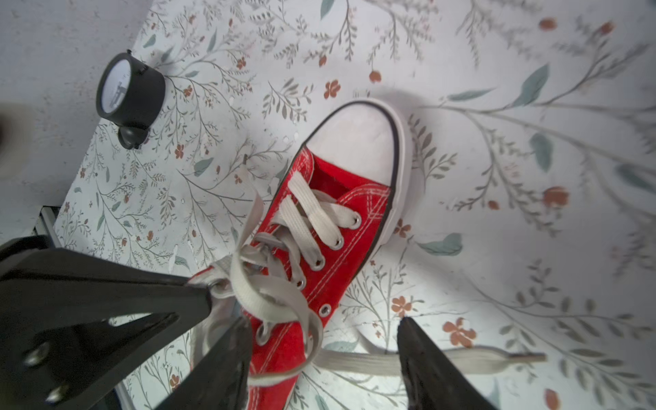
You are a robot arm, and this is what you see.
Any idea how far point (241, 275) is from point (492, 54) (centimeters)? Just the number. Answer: 20.9
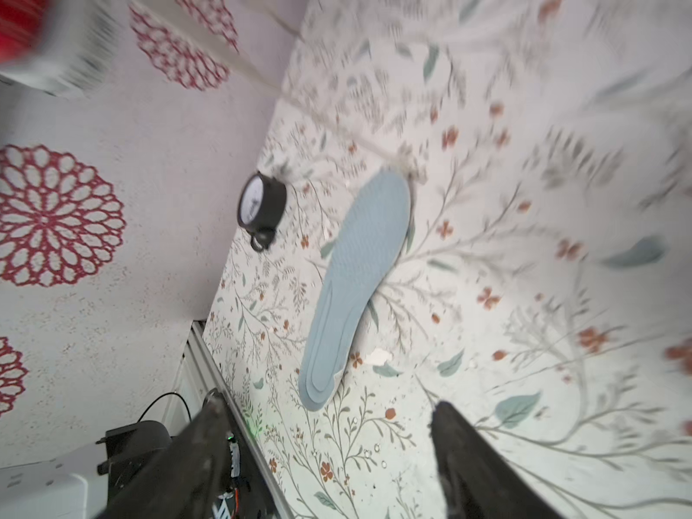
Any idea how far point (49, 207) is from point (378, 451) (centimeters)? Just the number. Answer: 57.2
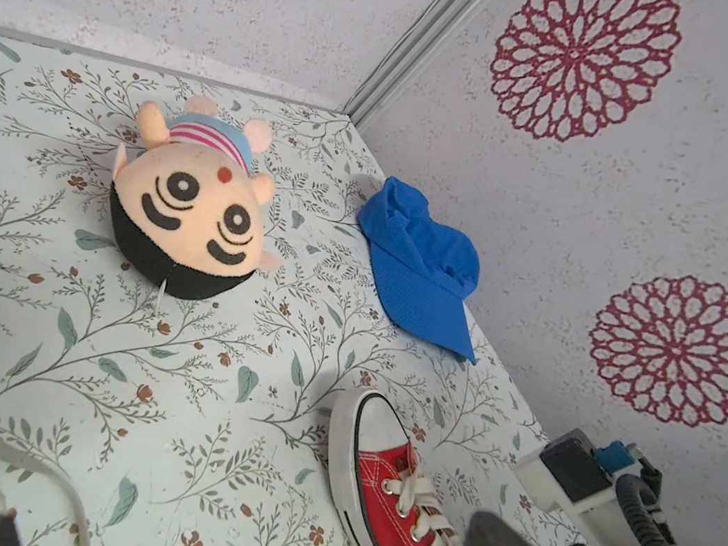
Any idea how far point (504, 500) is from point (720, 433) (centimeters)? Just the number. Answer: 30.5
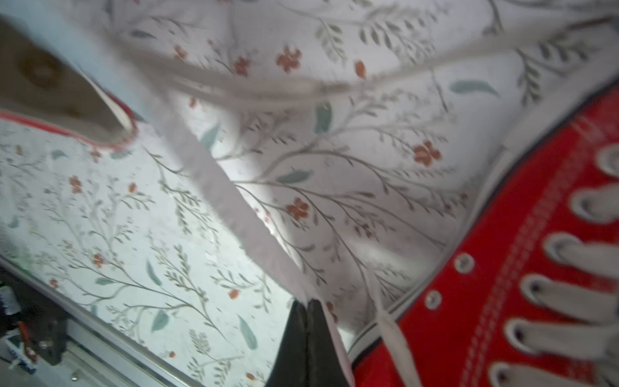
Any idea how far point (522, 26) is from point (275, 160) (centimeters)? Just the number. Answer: 15.3
